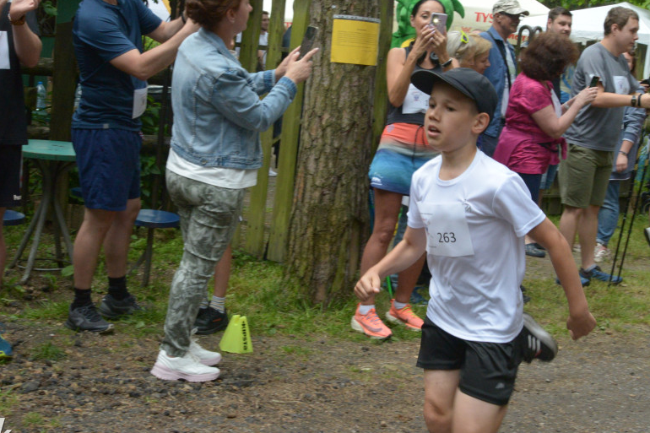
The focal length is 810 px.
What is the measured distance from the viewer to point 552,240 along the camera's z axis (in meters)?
2.91

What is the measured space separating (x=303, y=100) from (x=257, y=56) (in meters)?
0.83

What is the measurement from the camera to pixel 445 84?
303cm

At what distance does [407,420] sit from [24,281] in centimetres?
300

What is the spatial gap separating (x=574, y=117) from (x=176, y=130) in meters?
3.24

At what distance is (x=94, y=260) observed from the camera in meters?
4.81

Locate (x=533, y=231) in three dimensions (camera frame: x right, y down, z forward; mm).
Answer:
(755, 55, 2966)

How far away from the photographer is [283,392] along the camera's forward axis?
4.27 m

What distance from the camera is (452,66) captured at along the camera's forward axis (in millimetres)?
5229

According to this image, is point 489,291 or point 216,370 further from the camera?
point 216,370

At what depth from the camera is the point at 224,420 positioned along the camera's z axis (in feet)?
12.7

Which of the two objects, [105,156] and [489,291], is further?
[105,156]

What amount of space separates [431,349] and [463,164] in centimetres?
69

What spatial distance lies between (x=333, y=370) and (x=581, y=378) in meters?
1.51

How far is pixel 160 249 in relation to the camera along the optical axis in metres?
6.93

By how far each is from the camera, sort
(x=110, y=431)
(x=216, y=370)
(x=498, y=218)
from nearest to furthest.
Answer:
1. (x=498, y=218)
2. (x=110, y=431)
3. (x=216, y=370)

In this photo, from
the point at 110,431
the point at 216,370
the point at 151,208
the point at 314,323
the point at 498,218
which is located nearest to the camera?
the point at 498,218

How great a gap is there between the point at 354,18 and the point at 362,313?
193 centimetres

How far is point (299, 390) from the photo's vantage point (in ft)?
14.2

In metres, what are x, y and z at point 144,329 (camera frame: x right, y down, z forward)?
(-1.11, 0.70, 5.00)

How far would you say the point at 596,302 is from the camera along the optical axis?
6.46 meters

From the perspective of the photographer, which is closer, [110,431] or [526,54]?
[110,431]

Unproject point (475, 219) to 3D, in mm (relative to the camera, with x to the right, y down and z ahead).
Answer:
(543, 12, 2944)
